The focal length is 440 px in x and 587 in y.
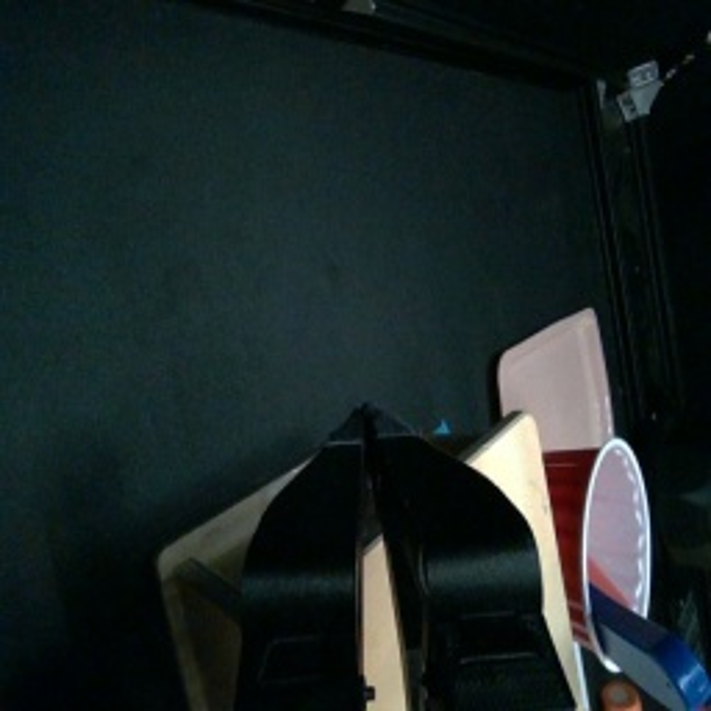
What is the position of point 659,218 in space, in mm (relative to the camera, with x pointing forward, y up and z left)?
(610, 148, -432)

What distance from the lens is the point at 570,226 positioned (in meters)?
0.505

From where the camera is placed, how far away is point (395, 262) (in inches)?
12.29

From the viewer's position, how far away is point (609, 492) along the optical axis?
0.928ft

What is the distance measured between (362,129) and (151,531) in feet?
0.753

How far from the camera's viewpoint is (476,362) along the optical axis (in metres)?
0.364

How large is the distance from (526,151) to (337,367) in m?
0.309

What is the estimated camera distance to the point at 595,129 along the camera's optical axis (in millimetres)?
546

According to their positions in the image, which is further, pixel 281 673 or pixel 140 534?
pixel 140 534

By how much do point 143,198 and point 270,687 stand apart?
0.626 ft

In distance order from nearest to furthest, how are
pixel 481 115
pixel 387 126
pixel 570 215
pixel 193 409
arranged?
pixel 193 409 → pixel 387 126 → pixel 481 115 → pixel 570 215

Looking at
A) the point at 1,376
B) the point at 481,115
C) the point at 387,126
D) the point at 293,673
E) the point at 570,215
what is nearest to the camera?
the point at 293,673

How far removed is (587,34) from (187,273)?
467mm

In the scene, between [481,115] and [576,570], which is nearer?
[576,570]

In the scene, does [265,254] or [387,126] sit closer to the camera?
[265,254]

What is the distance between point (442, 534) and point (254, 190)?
0.676ft

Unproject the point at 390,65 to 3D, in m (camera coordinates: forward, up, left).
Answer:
(0.326, 0.165, -0.026)

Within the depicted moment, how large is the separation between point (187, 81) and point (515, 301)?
0.310 meters

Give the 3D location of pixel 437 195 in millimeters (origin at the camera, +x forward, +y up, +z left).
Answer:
(349, 97, -66)

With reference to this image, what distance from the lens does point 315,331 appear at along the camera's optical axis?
0.263 metres

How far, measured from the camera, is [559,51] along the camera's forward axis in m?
0.475

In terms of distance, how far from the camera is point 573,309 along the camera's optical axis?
1.606 feet

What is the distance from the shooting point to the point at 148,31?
214 millimetres
